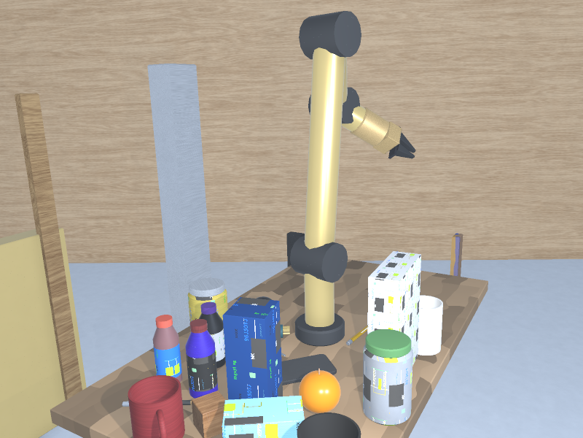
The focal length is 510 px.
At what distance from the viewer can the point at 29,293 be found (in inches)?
82.74

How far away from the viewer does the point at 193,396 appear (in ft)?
2.984

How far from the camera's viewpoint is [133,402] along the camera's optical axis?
2.507ft

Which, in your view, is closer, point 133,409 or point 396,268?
point 133,409

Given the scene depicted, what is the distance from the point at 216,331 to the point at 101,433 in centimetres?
26.4

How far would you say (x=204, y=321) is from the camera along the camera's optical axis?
2.954ft

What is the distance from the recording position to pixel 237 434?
725mm

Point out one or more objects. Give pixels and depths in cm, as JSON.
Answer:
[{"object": "block", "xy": [208, 414], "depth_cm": 79.2}, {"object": "mug", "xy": [430, 325], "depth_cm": 101.3}, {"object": "box", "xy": [253, 349], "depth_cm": 81.2}, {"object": "bottle", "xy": [167, 348], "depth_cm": 92.8}]

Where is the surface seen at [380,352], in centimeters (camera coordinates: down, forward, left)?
(20.7, 79.0, -13.8)

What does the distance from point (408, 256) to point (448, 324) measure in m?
0.295

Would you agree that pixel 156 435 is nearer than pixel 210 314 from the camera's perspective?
Yes

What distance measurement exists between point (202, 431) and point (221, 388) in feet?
0.451

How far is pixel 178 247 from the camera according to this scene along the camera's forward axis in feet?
6.856

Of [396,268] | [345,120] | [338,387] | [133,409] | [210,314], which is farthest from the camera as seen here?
[345,120]

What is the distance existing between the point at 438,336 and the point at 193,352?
19.23 inches

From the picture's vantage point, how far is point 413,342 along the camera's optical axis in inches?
38.50

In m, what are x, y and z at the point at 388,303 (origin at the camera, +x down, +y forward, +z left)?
(0.142, 0.859, -0.164)

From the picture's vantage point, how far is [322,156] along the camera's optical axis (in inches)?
39.88
